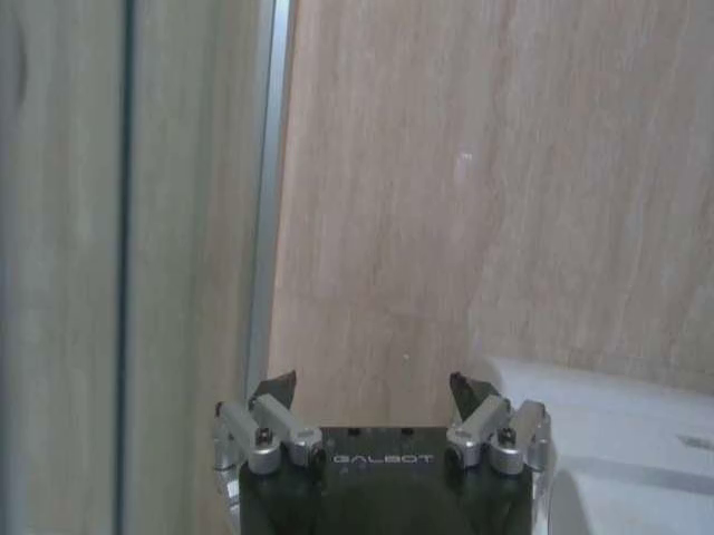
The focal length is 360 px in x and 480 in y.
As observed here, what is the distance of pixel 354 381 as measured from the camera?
70.4 centimetres

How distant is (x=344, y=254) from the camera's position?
0.661m

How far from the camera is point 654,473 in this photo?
0.407 metres

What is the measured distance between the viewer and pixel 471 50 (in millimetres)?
607

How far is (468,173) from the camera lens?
63.9cm

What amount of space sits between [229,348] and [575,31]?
2.392 feet

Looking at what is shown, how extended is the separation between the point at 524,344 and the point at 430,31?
1.506 feet

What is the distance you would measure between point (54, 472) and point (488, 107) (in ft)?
3.246

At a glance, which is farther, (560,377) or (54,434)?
(54,434)

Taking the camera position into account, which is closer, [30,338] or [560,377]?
[560,377]

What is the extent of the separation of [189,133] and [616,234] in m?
0.769

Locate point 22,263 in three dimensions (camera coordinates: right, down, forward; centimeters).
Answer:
(-65.4, -1.4, 69.6)

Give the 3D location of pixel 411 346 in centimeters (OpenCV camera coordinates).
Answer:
(9.3, 10.4, 68.9)

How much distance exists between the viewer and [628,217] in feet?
2.150

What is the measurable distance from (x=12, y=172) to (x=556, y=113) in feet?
3.209

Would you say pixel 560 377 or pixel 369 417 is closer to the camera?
pixel 560 377

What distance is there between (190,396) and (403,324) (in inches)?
16.33

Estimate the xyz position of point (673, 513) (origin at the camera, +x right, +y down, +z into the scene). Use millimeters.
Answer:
(318, 184, 369)

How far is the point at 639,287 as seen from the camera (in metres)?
0.677

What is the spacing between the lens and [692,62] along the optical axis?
0.615 metres

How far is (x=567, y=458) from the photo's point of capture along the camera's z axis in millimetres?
412
